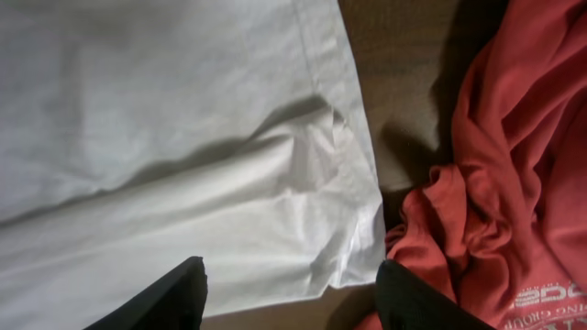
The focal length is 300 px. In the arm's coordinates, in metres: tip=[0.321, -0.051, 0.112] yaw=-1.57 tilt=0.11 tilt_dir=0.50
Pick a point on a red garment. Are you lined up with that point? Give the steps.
Red garment: pixel (490, 239)
Where the gripper would land: (300, 157)
Error right in the image ≈ 0.117 m
Error up in the image ≈ -0.038 m
Image right, in the arm's axes = (cos(yaw), sin(yaw)) = (cos(-1.57), sin(-1.57)) = (0.001, -1.000)
Image up, in the arm's axes = (-sin(yaw), cos(yaw)) = (1.000, 0.001)
Move = error right × image right + error up × image up = 0.117 × (0.001, -1.000) + (-0.038) × (1.000, 0.001) = (-0.038, -0.117) m
New position = tip + move = (0.321, -0.051) + (-0.038, -0.117) = (0.283, -0.168) m
Distance to move = √((-0.038)² + (-0.117)²) = 0.123 m
Lined up (within 0.02 m)? 0.123 ≥ 0.02, so no
